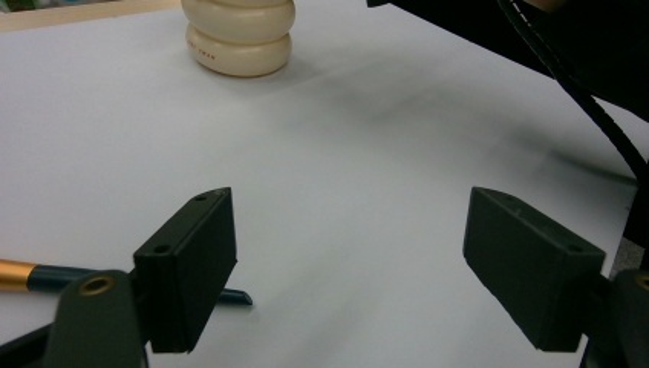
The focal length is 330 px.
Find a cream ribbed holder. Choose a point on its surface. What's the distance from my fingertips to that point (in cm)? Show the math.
Where the fingertips would meet: pixel (354, 203), depth: about 11.2 cm
Cream ribbed holder: pixel (238, 36), depth: about 28.2 cm
Ahead = object depth - fingertip depth = 28.2 - 11.2 = 17.0 cm
Right of the fingertips: about -8.3 cm
Down from the fingertips: about -13.3 cm
Distance = sqrt(ahead^2 + right^2 + down^2) = sqrt(17.0^2 + (-8.3)^2 + (-13.3)^2) = 23.1 cm
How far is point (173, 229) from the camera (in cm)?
7.5
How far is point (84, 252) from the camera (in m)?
0.176
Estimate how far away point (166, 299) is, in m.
0.068
